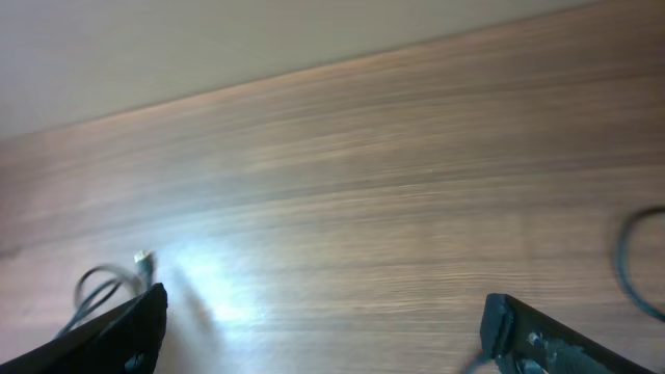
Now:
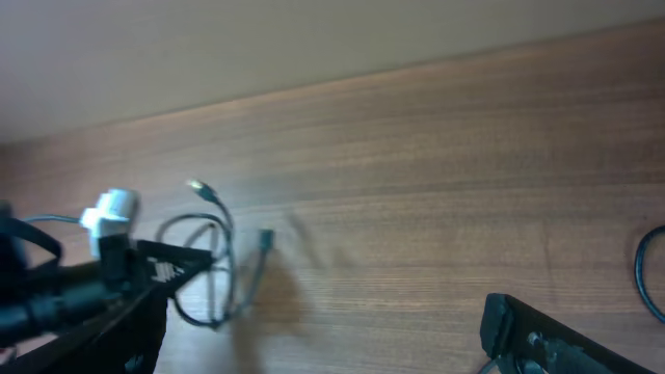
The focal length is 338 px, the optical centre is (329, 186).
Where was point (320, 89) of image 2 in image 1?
[289, 80]
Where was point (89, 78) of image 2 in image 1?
[35, 76]
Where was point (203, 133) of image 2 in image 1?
[166, 131]
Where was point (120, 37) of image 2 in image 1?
[62, 30]
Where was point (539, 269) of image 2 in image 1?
[521, 262]
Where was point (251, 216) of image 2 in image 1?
[219, 220]
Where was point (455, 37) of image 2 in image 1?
[427, 19]
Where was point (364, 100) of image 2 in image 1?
[335, 89]
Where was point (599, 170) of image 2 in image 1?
[578, 155]
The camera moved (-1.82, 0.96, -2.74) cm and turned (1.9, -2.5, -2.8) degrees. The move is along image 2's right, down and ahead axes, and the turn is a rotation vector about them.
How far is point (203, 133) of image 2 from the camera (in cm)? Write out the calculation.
In image 1: (166, 131)
Lens distortion: small
Without the rotation = (166, 131) rotated by (-1.9, 2.5, 2.8) degrees = (187, 136)
Parallax in x = 187 - 203 = -16 px
Pixels from centre = 187 - 329 = -142 px
Depth = (focal length * move right - pixels from centre * move ahead) / parallax = (338 * (-1.82) - (-142) * (-2.74)) / (-16) = (-615.16 - 389.08) / (-16) = -1004.24 / (-16) = 62.8 cm
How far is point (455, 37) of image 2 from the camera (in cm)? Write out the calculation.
In image 1: (427, 19)
Lens distortion: small
Without the rotation = (427, 19) rotated by (-1.9, 2.5, 2.8) degrees = (449, 36)
Parallax in x = 449 - 455 = -6 px, too small to triangulate
Depth by eye ≈ 51.0 cm
